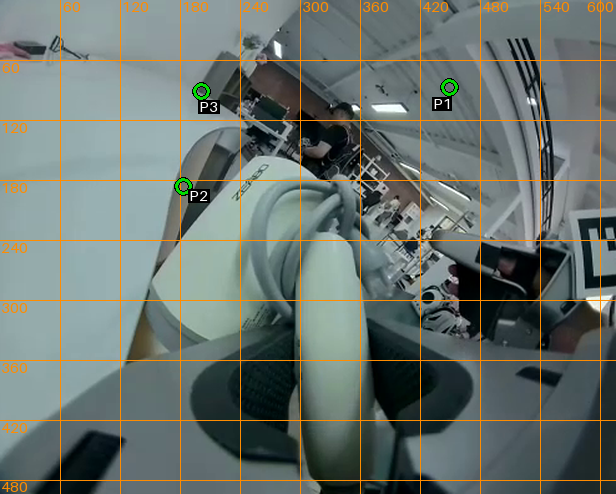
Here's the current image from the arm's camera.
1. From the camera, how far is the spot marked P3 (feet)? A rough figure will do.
about 3 feet
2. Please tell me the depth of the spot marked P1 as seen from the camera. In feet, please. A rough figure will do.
about 5 feet
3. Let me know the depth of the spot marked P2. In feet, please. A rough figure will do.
about 2 feet
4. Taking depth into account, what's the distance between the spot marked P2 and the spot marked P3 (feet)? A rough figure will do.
about 3 feet
